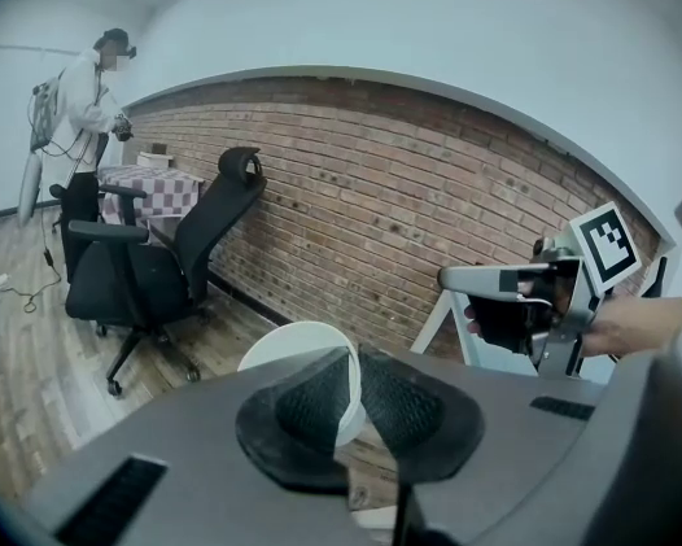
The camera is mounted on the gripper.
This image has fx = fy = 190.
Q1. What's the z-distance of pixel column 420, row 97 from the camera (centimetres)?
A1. 57.8

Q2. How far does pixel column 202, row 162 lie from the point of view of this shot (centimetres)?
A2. 109.0

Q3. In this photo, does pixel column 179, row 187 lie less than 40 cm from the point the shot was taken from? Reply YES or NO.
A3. NO.

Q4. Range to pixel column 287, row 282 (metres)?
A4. 1.120

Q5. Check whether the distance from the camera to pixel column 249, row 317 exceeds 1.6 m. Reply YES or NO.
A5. NO.

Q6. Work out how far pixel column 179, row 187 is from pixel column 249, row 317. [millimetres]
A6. 955

